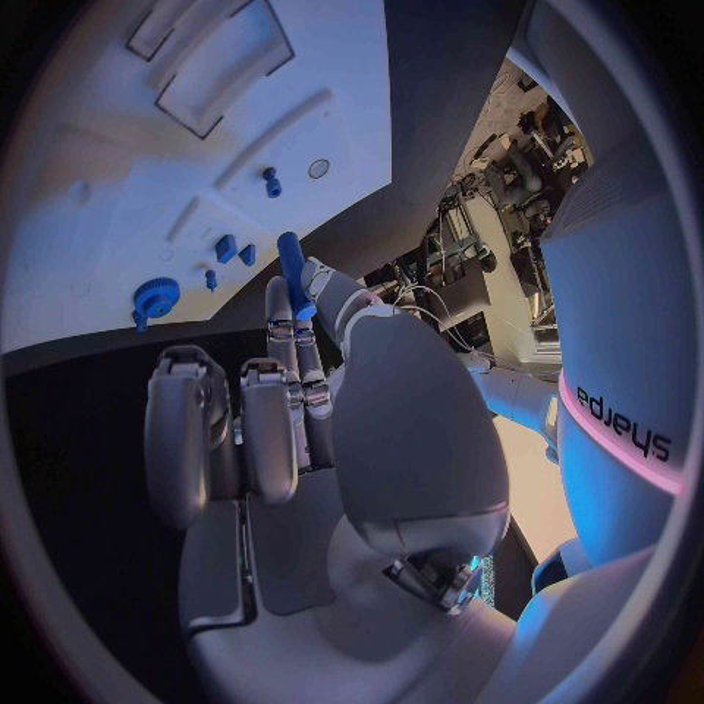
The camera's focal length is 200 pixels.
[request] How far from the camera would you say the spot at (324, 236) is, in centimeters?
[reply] 31 cm
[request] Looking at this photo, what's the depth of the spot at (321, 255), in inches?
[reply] 15 in
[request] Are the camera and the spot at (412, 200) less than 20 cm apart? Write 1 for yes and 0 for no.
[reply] 0
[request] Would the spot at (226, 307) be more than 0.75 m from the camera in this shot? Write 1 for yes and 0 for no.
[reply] 0
